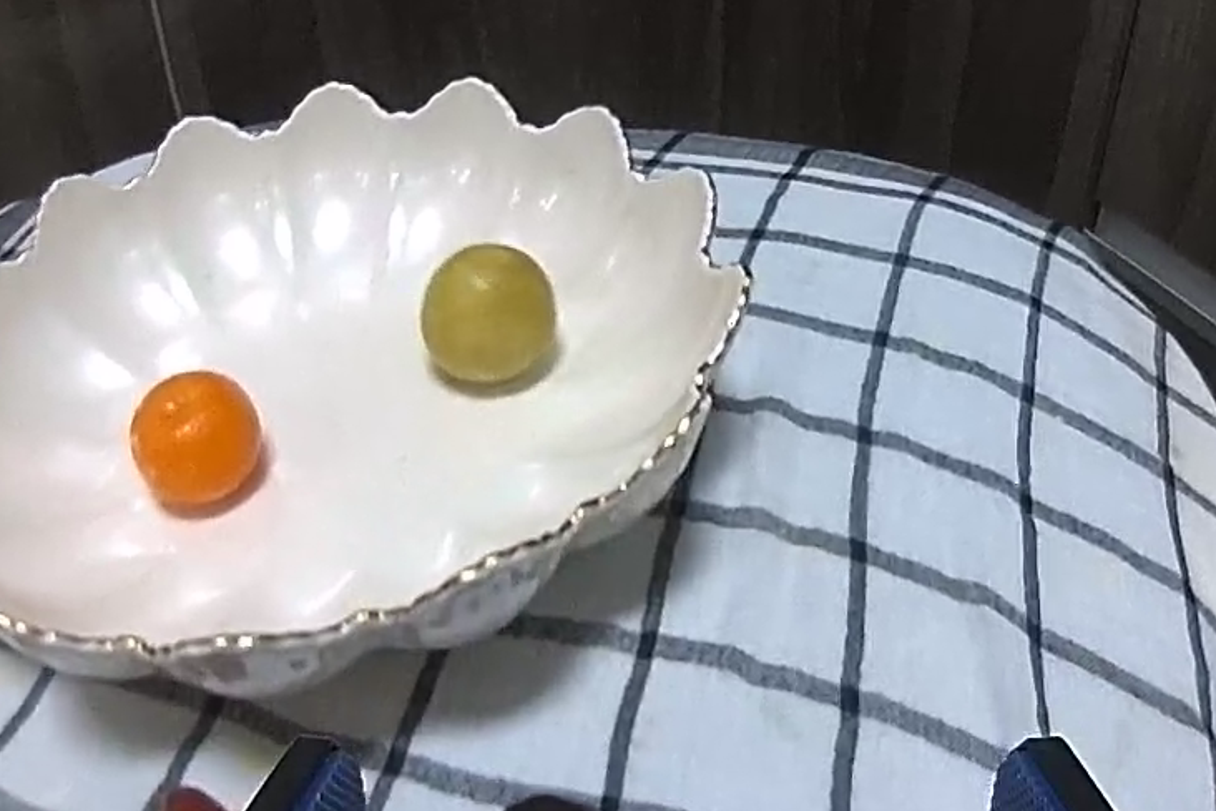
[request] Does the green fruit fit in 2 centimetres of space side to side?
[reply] no
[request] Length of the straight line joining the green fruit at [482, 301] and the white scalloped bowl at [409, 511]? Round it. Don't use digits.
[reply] seven centimetres
